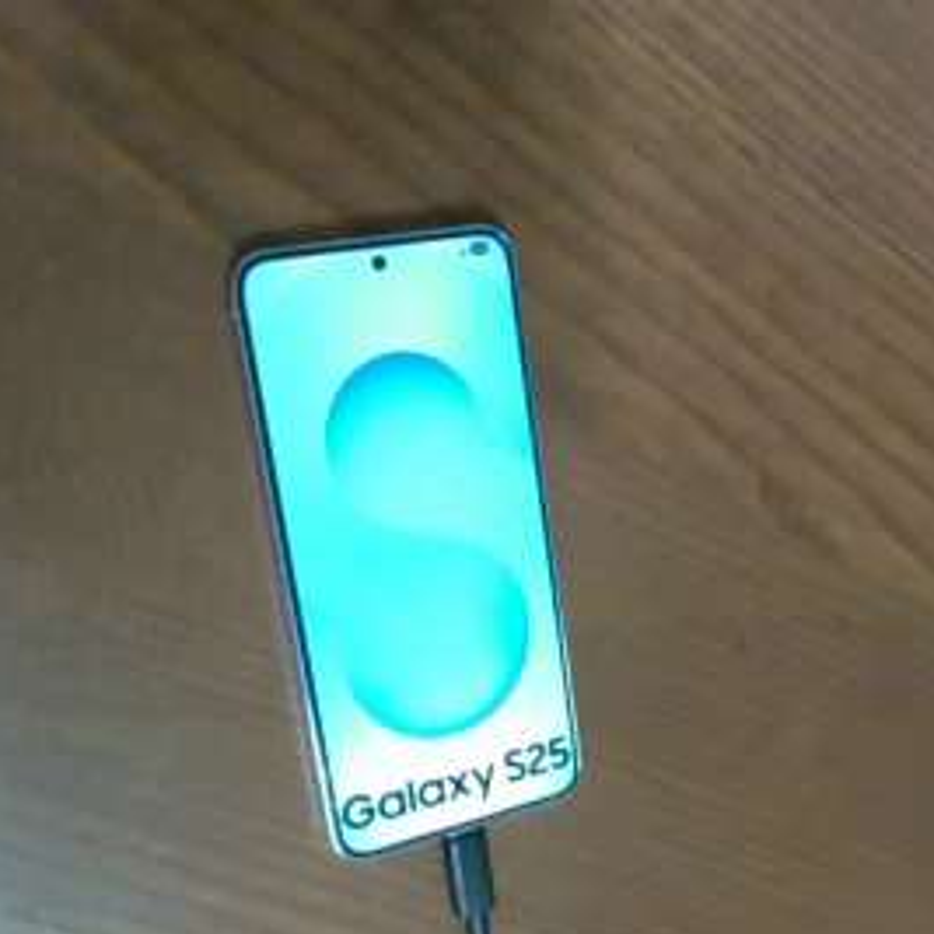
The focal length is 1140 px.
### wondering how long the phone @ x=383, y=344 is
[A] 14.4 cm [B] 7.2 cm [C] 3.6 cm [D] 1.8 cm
[A]

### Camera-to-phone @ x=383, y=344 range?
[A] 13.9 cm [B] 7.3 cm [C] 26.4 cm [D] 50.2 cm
[C]

